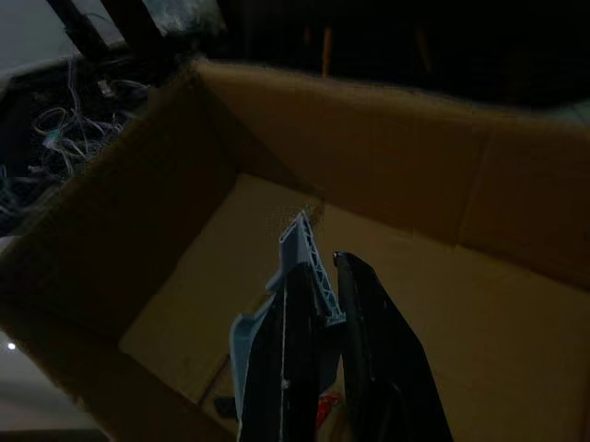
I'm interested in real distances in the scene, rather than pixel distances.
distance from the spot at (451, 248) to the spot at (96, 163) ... 397 mm
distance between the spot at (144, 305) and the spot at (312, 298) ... 457 mm
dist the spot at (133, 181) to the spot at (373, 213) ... 285 mm
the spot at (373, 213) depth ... 459 mm
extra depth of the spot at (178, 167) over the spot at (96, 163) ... 86 mm
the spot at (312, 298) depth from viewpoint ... 86 mm
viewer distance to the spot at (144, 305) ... 485 mm
